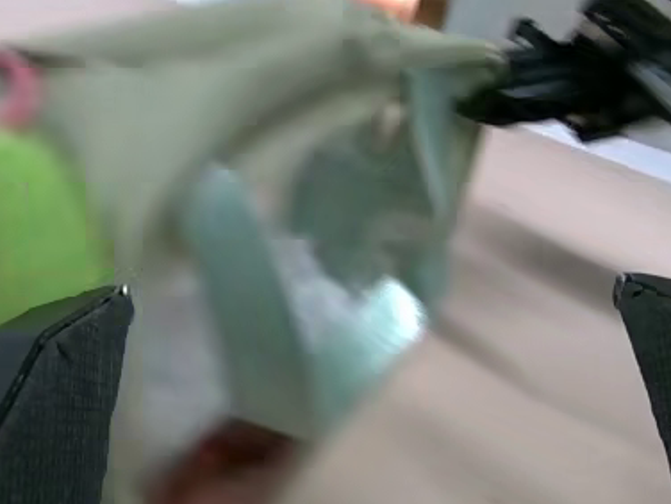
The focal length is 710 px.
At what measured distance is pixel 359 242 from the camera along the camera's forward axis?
0.264m

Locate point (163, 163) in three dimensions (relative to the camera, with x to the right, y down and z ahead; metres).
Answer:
(-0.036, -0.018, 0.145)

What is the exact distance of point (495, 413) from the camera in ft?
1.038

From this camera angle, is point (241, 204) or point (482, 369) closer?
point (241, 204)

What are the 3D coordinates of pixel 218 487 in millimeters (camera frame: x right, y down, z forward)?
(-34, 69, 204)

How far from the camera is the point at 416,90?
0.264 meters

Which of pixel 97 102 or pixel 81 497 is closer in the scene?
pixel 81 497

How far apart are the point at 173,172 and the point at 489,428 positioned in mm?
212

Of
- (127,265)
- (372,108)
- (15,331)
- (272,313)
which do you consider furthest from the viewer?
(372,108)

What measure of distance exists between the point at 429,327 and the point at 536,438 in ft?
0.262

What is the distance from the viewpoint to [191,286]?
164 mm

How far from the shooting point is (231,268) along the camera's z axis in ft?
0.540

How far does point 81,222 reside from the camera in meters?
0.128

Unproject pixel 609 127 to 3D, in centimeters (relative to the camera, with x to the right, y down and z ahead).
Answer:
(13.1, -6.0, 34.2)

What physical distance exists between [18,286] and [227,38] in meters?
0.103

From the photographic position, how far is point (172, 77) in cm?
16.7

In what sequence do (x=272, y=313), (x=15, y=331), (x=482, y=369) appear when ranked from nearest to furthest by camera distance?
(x=15, y=331), (x=272, y=313), (x=482, y=369)

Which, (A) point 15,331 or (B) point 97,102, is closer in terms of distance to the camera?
(A) point 15,331

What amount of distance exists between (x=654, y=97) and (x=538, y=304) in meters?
0.137

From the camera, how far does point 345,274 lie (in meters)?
0.260

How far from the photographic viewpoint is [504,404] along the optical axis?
32.2cm

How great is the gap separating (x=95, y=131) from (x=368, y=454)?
183mm

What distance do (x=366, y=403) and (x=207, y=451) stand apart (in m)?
0.115
